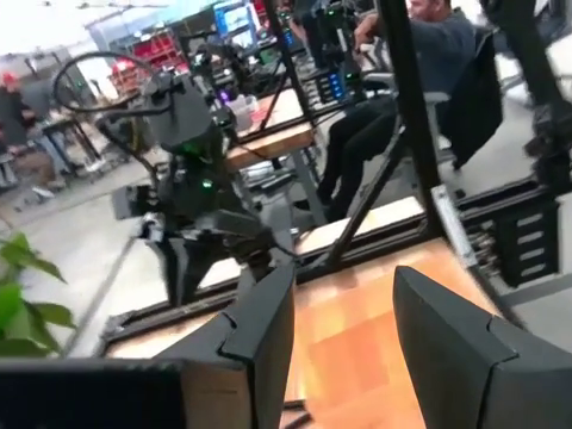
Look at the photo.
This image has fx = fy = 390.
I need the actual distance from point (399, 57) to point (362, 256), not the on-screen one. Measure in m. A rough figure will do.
0.38 m.
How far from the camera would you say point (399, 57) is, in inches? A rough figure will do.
23 in.
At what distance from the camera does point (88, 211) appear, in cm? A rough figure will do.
495 cm.
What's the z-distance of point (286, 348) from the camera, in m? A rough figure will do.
0.09 m.
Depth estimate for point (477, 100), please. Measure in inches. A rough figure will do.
76 in.
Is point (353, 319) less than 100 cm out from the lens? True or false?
True.
